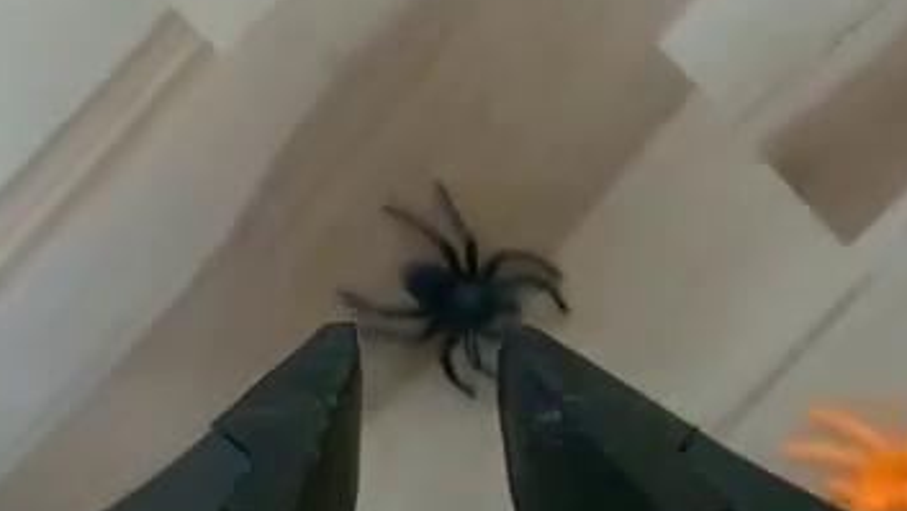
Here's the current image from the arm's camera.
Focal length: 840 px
The forward offset of the orange spider at (890, 484) from the gripper's fingertips along the tool axis is 1.1 cm.
Lining the jaws up with the orange spider at (890, 484) requires a translation of 7.3 cm to the right and 2.7 cm down.
The distance from the fingertips to the small black spider at (463, 291) is 2.2 cm.
